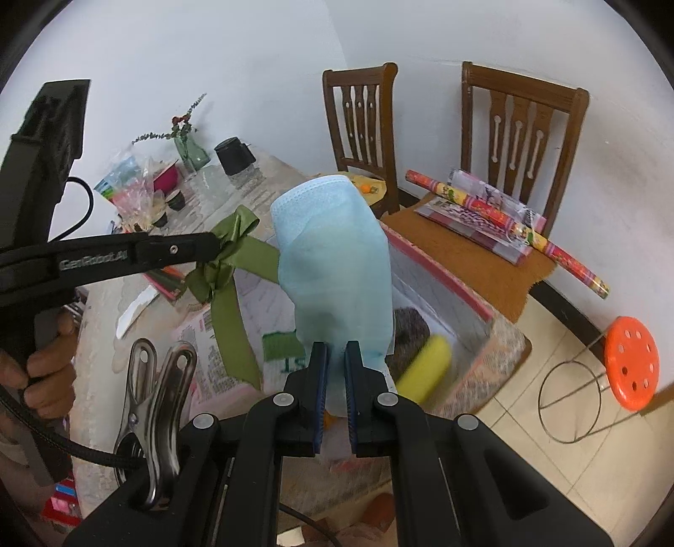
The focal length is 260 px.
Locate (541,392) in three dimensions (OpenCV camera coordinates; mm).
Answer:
(798, 430, 708)

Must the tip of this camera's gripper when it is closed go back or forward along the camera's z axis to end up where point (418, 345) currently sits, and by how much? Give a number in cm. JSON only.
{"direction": "forward", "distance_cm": 6.3}

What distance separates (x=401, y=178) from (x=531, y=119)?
0.90 m

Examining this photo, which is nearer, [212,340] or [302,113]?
[212,340]

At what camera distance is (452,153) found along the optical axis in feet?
3.05

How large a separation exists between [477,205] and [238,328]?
2.573 feet

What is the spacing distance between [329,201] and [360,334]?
6.8cm

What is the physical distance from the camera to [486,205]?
0.69m

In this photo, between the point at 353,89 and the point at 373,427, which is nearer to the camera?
the point at 373,427

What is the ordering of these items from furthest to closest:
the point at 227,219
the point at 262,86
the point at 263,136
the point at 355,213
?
the point at 263,136, the point at 262,86, the point at 227,219, the point at 355,213

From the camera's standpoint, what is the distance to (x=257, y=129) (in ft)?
3.67

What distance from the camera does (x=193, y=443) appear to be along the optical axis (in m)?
0.06

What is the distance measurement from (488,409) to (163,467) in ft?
3.37

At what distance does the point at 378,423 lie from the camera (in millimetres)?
72

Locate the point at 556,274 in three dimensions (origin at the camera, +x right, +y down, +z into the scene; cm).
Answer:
(89.3, -3.5, 77.6)

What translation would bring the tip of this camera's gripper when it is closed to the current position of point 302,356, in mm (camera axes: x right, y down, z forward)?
(-28, 21, 64)

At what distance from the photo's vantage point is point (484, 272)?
58.2 cm

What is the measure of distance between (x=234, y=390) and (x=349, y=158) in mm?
1147

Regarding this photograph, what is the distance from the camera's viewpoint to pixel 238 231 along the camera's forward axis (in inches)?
6.59

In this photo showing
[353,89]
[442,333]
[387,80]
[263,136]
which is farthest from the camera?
[263,136]

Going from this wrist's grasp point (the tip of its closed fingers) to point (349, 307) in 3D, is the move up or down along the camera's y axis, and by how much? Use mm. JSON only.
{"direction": "up", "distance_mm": 25}

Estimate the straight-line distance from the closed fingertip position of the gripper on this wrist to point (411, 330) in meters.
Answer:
0.09

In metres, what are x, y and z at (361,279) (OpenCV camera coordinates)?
(0.011, -0.002, 0.119)

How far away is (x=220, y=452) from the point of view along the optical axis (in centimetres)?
6.0

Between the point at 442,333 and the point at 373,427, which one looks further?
the point at 442,333

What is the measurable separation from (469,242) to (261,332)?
603 mm

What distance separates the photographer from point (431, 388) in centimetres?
17.8
